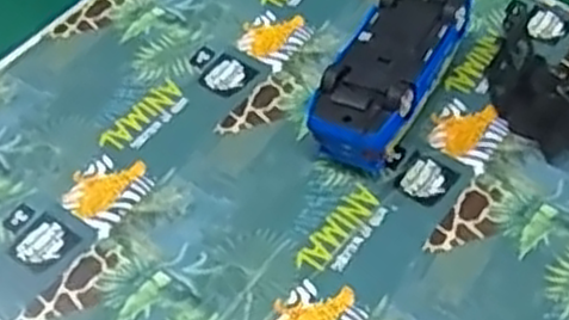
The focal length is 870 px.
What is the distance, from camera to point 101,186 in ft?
1.601

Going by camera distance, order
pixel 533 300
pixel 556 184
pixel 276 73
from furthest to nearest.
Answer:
pixel 276 73 → pixel 556 184 → pixel 533 300

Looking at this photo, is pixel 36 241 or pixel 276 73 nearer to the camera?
pixel 36 241

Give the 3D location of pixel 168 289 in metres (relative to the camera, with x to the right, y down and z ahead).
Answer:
(-0.057, 0.064, 0.445)

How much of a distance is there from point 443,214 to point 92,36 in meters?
0.258

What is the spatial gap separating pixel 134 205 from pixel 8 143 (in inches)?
3.60

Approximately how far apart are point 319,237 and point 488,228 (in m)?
0.088

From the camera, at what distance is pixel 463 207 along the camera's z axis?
459 millimetres

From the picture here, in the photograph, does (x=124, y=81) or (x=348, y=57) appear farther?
(x=124, y=81)

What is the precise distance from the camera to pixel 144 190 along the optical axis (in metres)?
0.486

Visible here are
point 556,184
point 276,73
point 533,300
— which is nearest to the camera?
point 533,300

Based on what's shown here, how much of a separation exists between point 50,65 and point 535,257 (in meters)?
0.316

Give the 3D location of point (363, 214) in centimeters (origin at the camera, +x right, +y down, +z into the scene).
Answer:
(4.2, 2.9, 46.2)

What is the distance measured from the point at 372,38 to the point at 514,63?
8.3cm

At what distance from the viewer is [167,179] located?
487 mm

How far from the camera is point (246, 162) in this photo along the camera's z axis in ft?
1.613

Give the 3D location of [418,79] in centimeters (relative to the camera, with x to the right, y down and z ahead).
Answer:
(7.2, -4.4, 46.7)

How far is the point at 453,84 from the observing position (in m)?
0.513

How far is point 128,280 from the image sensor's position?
0.451 metres

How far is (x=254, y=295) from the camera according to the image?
43.8 cm

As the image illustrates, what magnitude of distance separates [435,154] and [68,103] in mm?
220

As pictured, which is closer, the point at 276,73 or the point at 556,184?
the point at 556,184

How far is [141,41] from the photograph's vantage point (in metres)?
0.562
